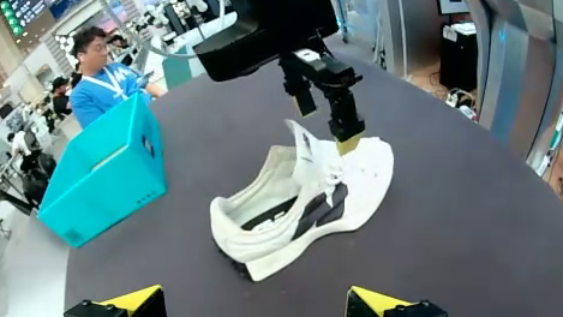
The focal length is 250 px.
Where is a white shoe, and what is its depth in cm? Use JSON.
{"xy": [311, 193], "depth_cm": 28.7}
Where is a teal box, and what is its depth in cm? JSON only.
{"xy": [111, 171], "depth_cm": 43.7}
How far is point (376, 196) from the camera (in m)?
0.323
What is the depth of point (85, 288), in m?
0.422
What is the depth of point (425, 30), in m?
1.396
